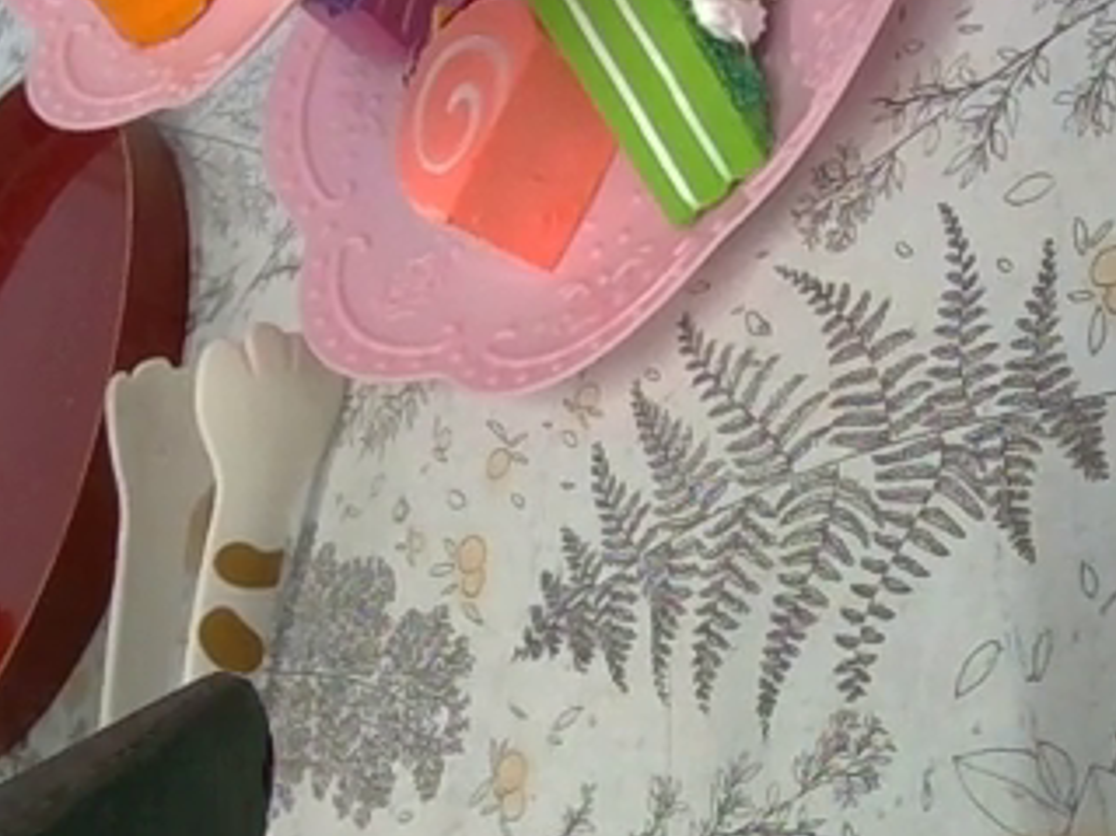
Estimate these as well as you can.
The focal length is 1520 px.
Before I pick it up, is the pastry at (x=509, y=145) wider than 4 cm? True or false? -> True.
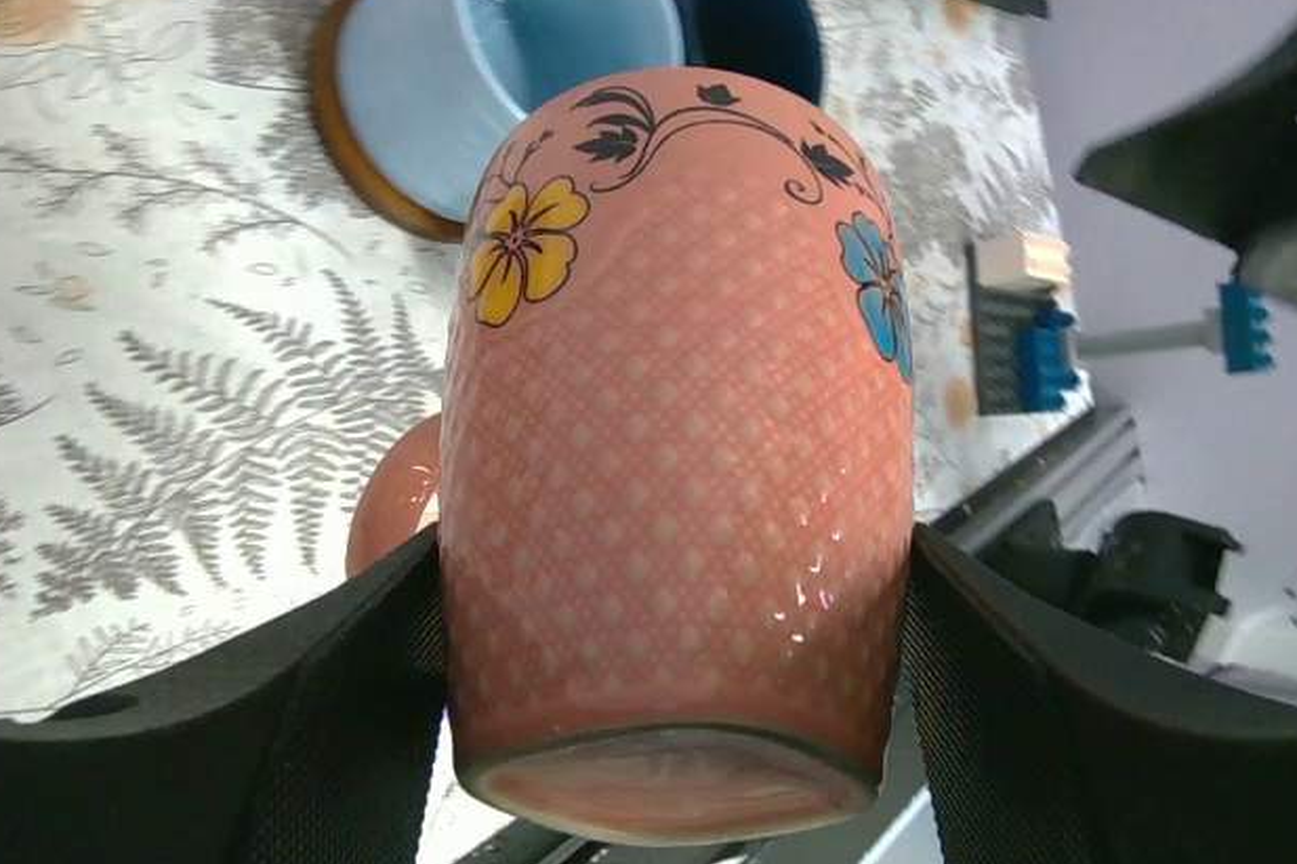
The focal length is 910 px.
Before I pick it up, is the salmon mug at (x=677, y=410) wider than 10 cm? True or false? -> False.
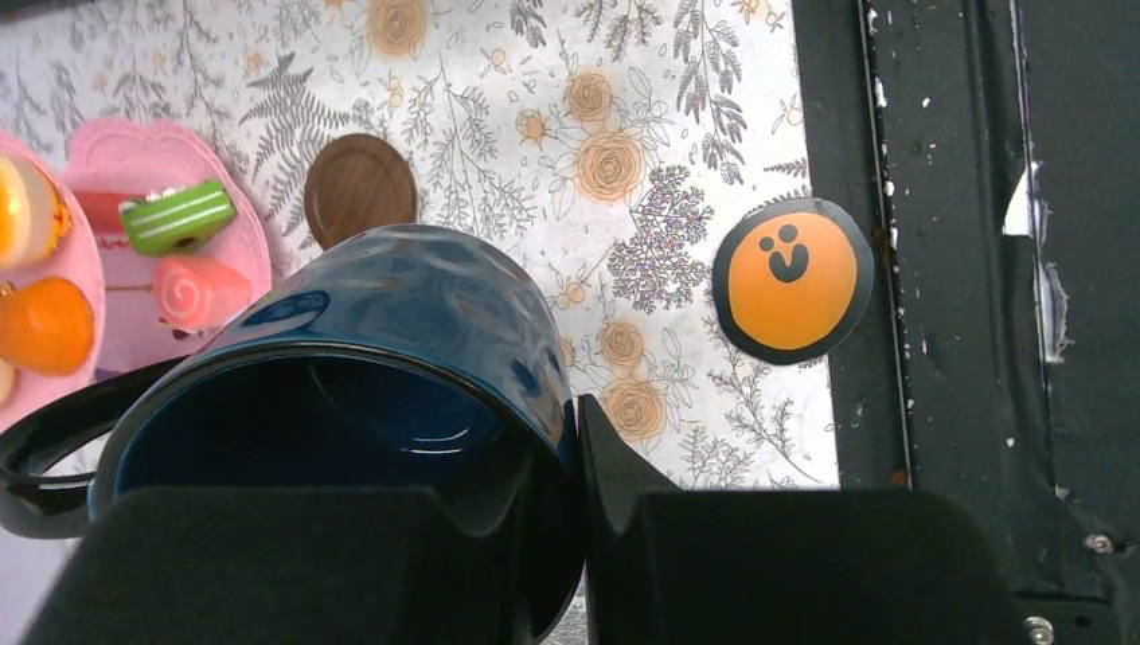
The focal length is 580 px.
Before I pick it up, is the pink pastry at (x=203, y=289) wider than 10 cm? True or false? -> False.
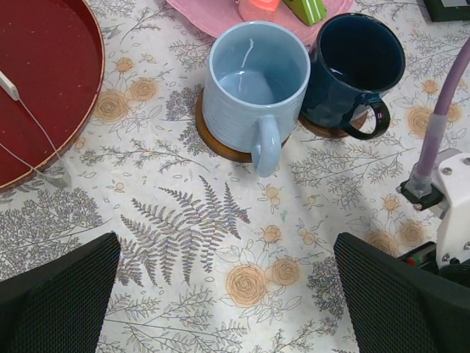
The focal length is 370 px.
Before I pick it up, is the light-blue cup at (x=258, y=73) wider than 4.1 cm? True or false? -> True.
